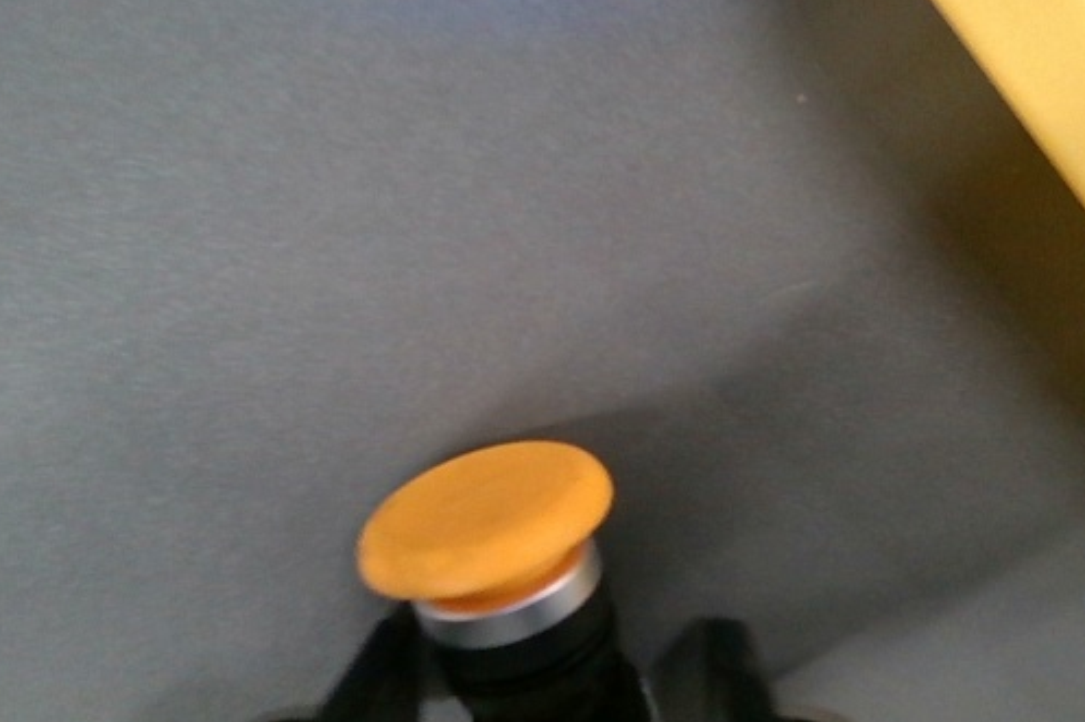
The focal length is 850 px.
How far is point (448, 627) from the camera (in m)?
0.115
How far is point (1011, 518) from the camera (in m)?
0.152
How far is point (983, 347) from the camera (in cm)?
14.1
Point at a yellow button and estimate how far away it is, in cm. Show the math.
Location: (474, 535)
Edges: (365, 582), (609, 474)
Apparent size = sqrt((609 - 365)^2 + (582 - 474)^2) = 267 px
Real size: about 3.7 cm
Depth = focal length * real size / apparent size = 850 * 3.7 / 267 = 11.8 cm
